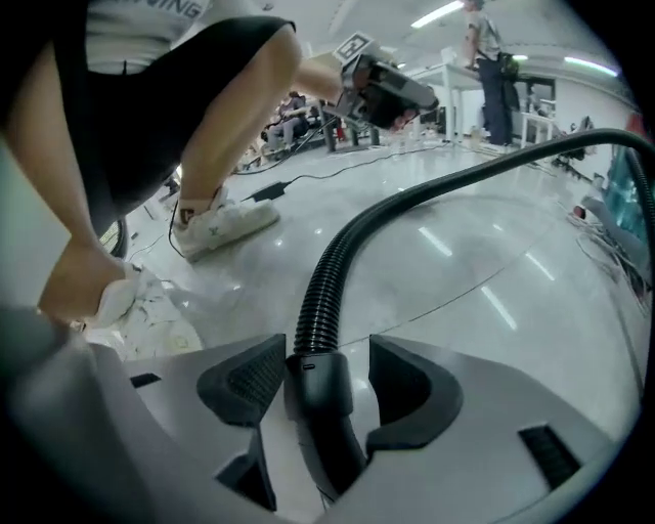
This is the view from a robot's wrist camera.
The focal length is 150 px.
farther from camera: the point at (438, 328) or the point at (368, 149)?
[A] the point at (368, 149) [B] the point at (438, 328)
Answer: [A] the point at (368, 149)
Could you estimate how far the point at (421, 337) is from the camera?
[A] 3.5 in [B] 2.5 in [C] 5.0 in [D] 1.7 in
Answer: [C] 5.0 in
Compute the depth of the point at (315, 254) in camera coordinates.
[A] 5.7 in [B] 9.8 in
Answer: [B] 9.8 in
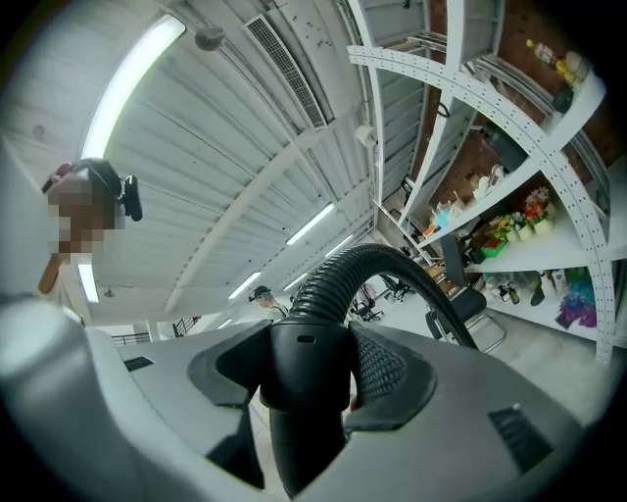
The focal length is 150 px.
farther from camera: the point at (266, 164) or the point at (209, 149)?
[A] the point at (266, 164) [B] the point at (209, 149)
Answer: [A] the point at (266, 164)
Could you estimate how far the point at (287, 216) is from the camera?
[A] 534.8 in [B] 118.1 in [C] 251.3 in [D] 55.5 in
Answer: [B] 118.1 in
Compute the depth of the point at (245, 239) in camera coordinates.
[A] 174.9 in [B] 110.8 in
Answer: [B] 110.8 in
